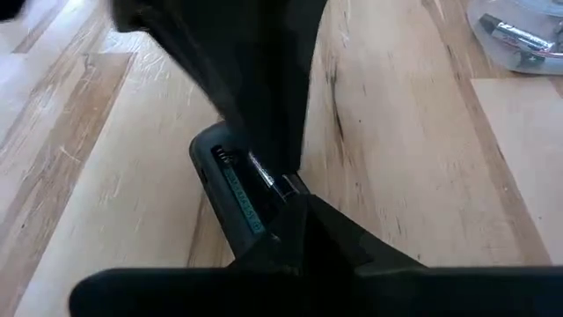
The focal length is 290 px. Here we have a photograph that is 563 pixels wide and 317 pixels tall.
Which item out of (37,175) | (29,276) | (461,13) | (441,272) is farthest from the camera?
(461,13)

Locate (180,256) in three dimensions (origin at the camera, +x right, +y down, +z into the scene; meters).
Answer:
(-0.044, 0.044, 0.127)

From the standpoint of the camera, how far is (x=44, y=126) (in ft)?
0.569

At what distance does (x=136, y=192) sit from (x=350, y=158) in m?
0.111

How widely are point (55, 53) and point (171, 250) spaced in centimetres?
18.6

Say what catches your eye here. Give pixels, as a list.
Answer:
- silvery battery [266,173]

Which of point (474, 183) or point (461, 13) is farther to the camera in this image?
point (461, 13)

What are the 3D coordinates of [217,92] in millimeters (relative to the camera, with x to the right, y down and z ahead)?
(-19, -20, 86)

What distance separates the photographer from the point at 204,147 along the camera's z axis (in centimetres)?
13.8

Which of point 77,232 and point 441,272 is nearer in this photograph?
point 441,272

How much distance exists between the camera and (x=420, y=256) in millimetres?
121

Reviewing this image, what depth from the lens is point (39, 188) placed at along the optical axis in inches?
5.93

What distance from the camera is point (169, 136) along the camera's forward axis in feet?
0.533

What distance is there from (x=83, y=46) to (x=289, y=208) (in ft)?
0.716

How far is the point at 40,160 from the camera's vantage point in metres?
0.160

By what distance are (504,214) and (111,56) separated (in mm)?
254

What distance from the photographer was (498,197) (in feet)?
0.432

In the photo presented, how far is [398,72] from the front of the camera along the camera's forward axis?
17.6 centimetres
